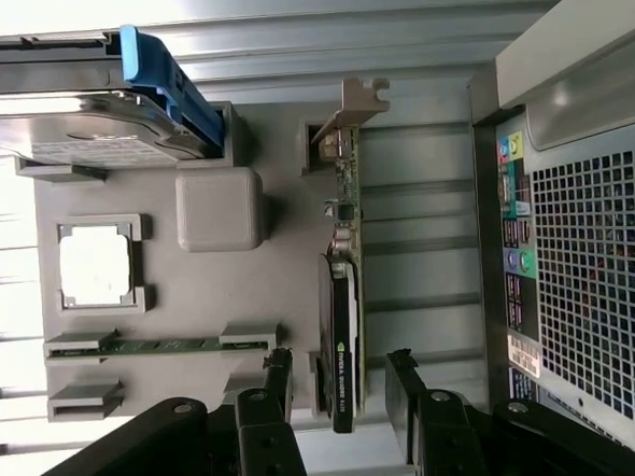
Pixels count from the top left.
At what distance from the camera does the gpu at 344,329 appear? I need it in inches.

8.4

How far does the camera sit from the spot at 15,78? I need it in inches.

5.3

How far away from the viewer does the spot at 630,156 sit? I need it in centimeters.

16.7

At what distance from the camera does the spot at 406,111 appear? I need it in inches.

11.4

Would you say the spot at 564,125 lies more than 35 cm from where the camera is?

no

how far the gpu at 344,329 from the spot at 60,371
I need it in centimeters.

20.8

